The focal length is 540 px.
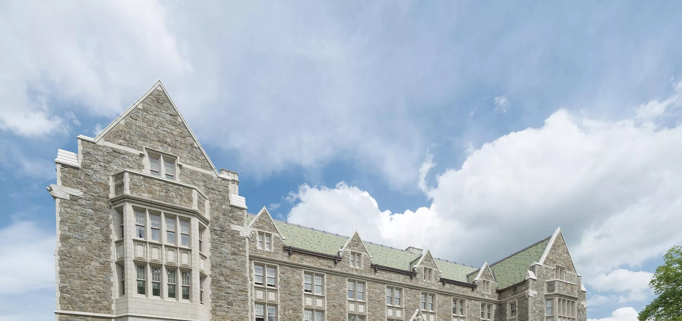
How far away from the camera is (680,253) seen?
46750mm

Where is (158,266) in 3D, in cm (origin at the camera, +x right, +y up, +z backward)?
(-911, -529, -2709)

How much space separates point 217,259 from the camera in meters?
30.6

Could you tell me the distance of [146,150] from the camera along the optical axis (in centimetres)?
2978

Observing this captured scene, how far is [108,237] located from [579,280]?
134 feet

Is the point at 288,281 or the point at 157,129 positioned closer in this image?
the point at 157,129

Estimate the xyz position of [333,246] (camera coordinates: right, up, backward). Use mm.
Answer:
(-566, -6876, -43531)

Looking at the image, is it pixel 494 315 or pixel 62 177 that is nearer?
pixel 62 177

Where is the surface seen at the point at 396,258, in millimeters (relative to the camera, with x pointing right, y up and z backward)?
(4862, -8581, -47531)

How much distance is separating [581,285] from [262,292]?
30.4m

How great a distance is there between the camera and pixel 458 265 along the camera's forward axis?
52.3 metres

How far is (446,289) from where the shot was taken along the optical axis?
45906mm

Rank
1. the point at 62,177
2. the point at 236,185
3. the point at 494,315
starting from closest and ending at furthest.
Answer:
the point at 62,177 < the point at 236,185 < the point at 494,315

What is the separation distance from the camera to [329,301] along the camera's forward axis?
128 feet

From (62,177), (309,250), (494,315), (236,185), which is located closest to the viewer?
(62,177)

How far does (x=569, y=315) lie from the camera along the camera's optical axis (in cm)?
4741

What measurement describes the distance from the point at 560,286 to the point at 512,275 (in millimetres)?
4216

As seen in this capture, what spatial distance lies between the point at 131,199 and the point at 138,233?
1738 millimetres

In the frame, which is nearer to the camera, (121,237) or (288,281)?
(121,237)

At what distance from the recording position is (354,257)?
137 feet

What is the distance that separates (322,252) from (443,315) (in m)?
12.1

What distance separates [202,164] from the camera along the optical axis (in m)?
31.9

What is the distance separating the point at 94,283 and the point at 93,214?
338 centimetres
